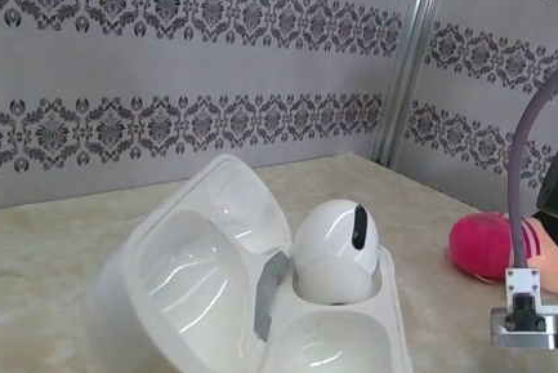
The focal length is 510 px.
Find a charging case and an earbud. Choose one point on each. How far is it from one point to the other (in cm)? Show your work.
Charging case: pixel (200, 320), depth: about 6.2 cm
Earbud: pixel (338, 239), depth: about 8.5 cm
Gap in the image plane: about 2.0 cm
Depth gap = 8.5 - 6.2 = 2.3 cm
Distance = sqrt(gap in the image plane^2 + depth gap^2) = sqrt(2.0^2 + 2.3^2) = 3.0 cm
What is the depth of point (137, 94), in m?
0.544
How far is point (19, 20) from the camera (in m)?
0.434
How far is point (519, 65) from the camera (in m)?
0.764
